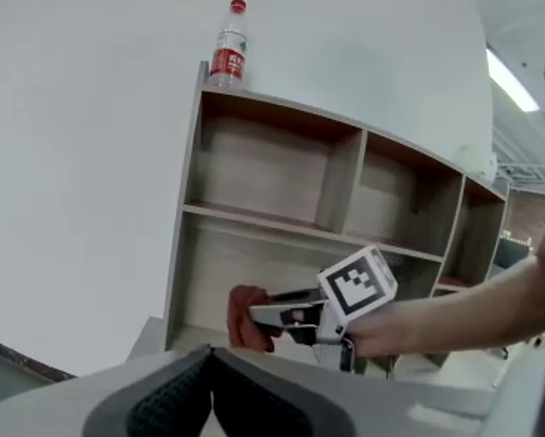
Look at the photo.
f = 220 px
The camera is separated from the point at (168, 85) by 17.6 inches.
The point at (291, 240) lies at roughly 22.0 inches from the camera.
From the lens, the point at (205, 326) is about 21.7 inches away.
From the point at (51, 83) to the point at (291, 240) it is 30.5 inches.
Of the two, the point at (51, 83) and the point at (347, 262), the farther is the point at (51, 83).
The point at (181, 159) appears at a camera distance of 18.8 inches.
